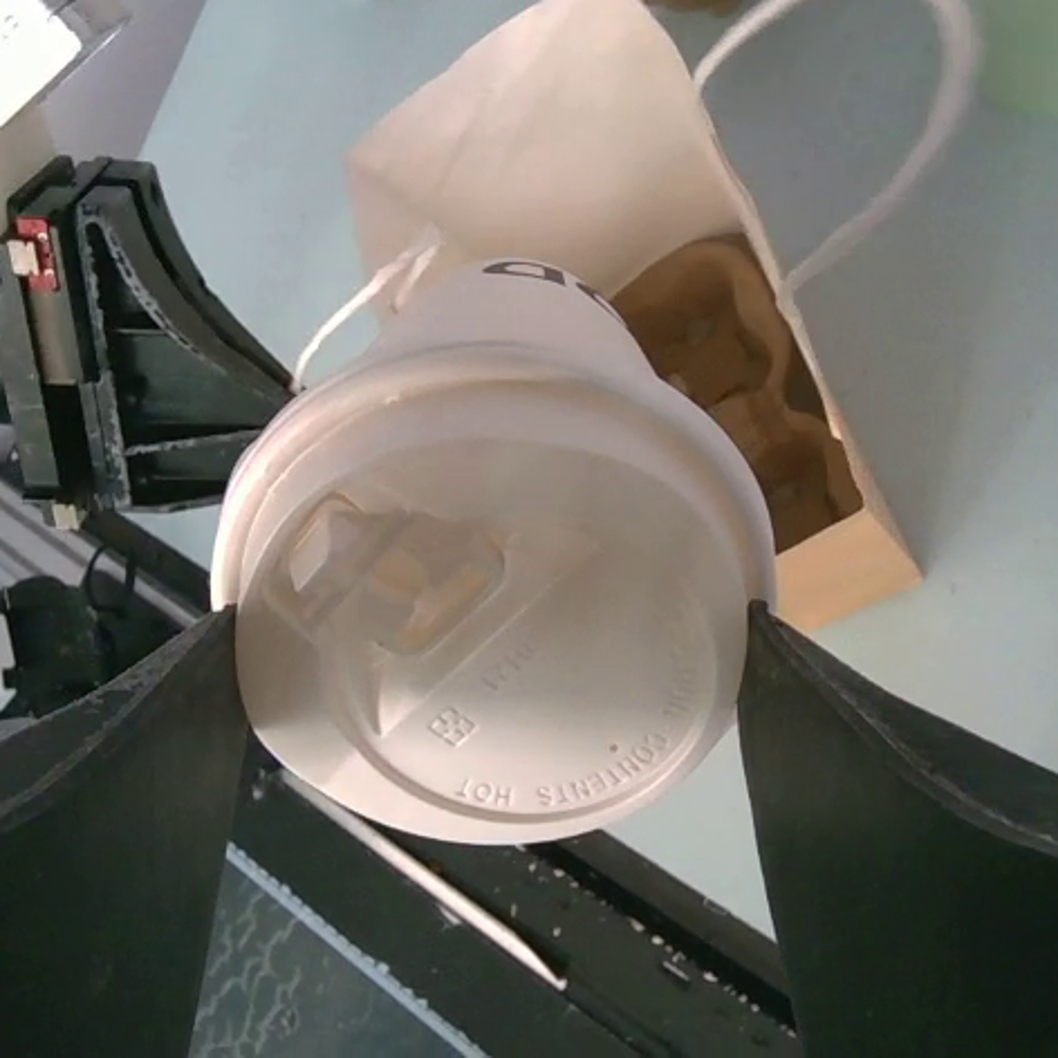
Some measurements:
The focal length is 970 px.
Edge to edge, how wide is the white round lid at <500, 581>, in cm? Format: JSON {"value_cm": 7}
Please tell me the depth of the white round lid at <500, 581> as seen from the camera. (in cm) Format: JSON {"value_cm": 14}
